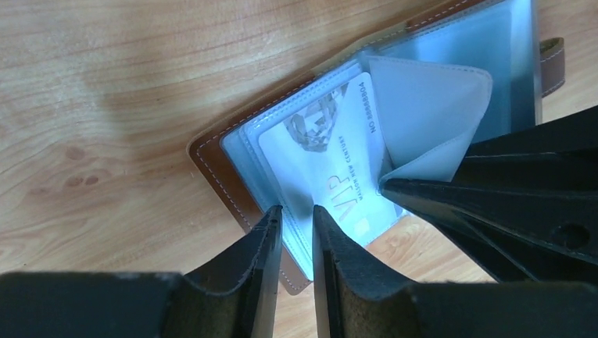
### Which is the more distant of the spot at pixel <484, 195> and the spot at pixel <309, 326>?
The spot at pixel <309, 326>.

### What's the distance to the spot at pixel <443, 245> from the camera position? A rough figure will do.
0.22 m.

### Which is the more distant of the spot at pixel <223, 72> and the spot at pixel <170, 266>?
The spot at pixel <170, 266>.

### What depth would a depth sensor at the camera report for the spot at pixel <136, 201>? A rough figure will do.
0.13 m.

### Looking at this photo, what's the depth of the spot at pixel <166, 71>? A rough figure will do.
0.12 m.

